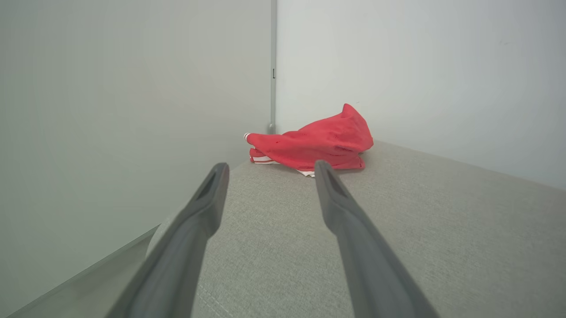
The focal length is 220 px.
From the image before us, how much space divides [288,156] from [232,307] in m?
0.233

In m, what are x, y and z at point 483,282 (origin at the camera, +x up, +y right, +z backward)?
(-0.138, 0.212, -0.213)

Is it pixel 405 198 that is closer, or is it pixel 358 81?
pixel 405 198

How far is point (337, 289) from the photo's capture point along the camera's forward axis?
0.222 metres

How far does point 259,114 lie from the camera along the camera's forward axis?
0.849 m

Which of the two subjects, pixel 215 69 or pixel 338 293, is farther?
pixel 215 69

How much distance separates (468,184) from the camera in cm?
35.7

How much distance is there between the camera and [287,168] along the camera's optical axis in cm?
41.2

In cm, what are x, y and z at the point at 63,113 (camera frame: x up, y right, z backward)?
(6.4, -37.2, -35.2)

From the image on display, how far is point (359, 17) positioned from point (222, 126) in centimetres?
53.3

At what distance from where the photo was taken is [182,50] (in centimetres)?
51.4

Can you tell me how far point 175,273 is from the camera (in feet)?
0.191

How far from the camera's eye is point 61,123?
35.3 cm

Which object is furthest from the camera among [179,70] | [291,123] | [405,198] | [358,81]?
[291,123]

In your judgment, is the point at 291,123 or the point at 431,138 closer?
the point at 431,138

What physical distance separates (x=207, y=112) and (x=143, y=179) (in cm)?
24.3

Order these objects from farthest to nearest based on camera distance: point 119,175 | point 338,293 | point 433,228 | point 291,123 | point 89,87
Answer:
1. point 291,123
2. point 119,175
3. point 89,87
4. point 433,228
5. point 338,293

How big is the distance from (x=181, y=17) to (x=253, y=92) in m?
0.331

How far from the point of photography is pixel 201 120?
61.9cm

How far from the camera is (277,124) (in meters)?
0.964

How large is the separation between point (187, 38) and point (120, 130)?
266mm

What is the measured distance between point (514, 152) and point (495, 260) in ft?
1.621

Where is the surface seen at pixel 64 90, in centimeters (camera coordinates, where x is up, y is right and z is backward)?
(10.3, -36.4, -34.6)
